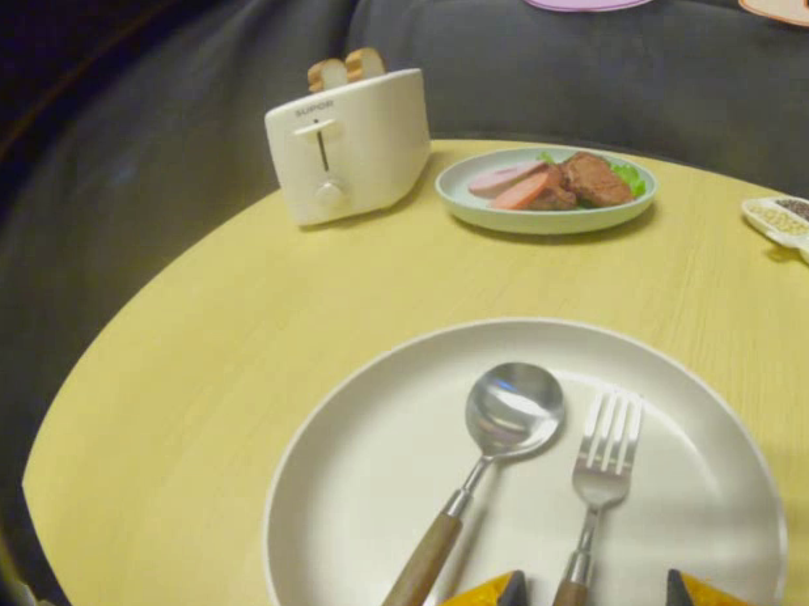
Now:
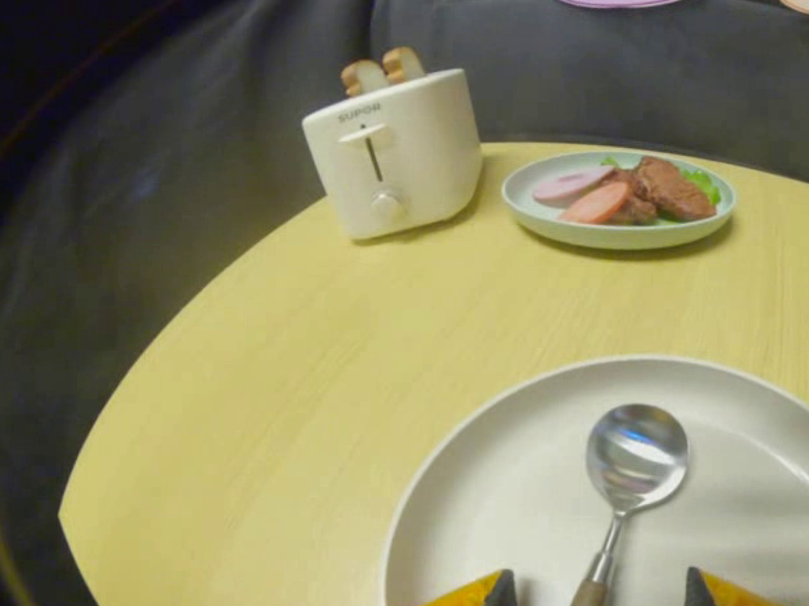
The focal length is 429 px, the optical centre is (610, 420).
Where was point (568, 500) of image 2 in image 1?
[442, 447]
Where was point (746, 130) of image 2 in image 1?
[690, 130]
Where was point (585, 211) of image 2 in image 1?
[508, 199]
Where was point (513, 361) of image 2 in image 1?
[420, 332]
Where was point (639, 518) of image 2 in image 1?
[510, 468]
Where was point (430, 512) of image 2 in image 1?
[319, 456]
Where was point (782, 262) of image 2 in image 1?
[697, 249]
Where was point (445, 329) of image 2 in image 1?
[365, 304]
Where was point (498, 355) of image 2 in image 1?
[407, 327]
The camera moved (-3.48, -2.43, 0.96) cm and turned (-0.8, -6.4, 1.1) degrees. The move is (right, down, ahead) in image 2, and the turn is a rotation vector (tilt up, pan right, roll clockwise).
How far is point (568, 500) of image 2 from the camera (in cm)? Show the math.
Match in image 1: (442, 447)
Lens distortion: too large to triangulate
Depth by eye ≈ 18.0 cm
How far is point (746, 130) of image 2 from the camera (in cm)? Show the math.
Match in image 1: (690, 130)
Lens distortion: too large to triangulate
Depth by eye ≈ 47.3 cm
